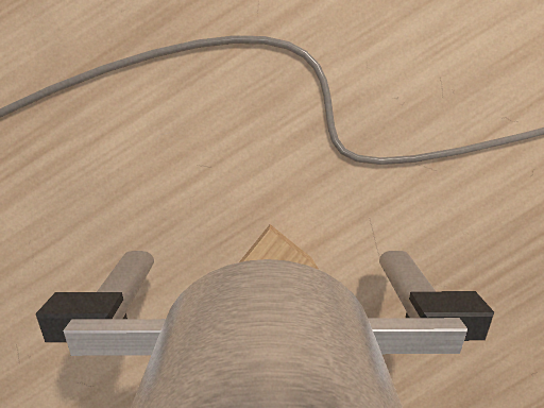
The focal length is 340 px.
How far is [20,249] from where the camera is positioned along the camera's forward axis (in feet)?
0.556

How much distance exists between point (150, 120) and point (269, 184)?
0.220 ft

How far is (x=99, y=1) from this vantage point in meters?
0.166

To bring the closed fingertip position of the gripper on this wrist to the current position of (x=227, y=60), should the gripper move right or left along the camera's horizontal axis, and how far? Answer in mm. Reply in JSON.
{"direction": "left", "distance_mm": 20}

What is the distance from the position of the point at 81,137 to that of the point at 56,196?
3.2 centimetres

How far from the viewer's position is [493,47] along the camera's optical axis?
0.167 metres

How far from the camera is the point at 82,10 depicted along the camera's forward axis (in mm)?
166

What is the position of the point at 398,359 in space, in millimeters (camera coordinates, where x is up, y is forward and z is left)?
(-79, 171, -64)

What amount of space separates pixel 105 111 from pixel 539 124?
216 mm

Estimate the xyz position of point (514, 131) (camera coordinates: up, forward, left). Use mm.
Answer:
(36, 168, -121)

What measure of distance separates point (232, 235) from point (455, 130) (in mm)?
123

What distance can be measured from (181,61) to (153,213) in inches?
3.02

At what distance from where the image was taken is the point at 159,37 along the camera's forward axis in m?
0.167

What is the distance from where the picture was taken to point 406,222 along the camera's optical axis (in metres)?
0.169

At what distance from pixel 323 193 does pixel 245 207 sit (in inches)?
1.55

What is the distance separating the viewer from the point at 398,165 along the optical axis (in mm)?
168

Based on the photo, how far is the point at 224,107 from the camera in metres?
0.168

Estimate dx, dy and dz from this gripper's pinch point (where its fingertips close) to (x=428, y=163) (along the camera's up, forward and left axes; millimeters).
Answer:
(45, 15, -80)

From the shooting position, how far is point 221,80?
16.7 cm

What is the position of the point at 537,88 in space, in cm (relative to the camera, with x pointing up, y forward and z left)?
(5.7, 16.8, -13.2)

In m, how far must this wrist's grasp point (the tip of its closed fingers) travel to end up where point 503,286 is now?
0.121
